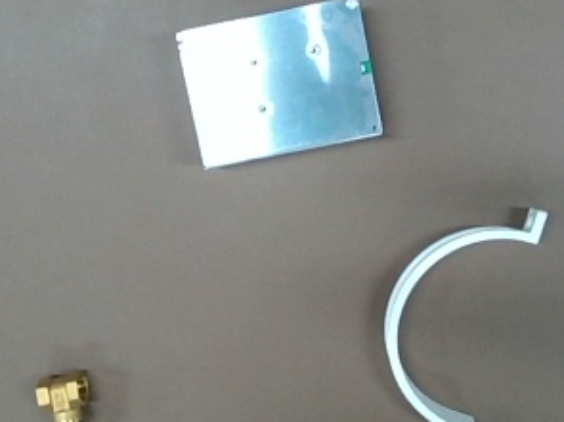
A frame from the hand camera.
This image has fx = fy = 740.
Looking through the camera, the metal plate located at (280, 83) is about 52 cm away.
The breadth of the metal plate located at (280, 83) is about 13 cm.
